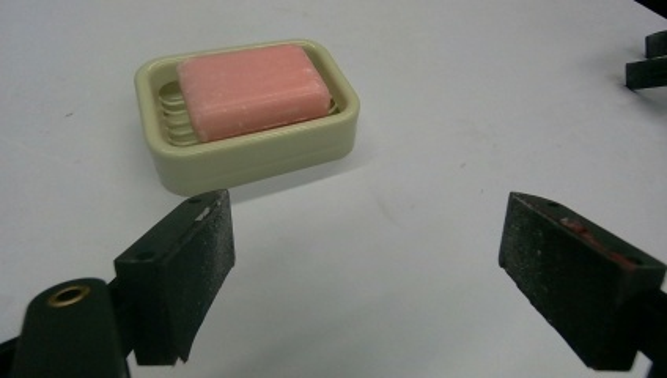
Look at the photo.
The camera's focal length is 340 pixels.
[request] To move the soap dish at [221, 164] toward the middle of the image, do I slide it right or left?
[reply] right
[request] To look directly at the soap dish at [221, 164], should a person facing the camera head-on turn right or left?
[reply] right
